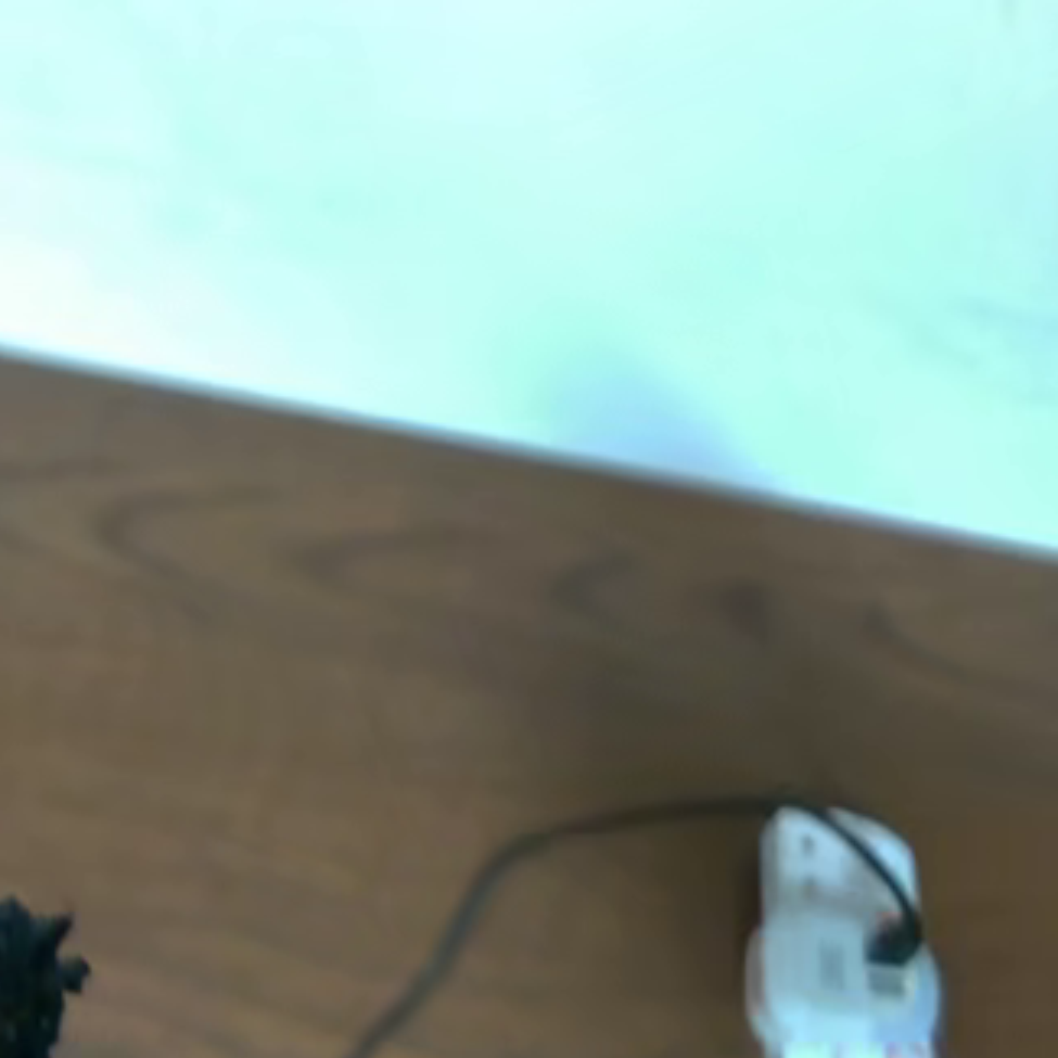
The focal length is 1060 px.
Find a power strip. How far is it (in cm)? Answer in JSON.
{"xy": [844, 1014], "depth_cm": 39.3}
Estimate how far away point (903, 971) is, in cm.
40.7
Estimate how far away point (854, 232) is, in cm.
47.9
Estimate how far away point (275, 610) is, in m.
0.532
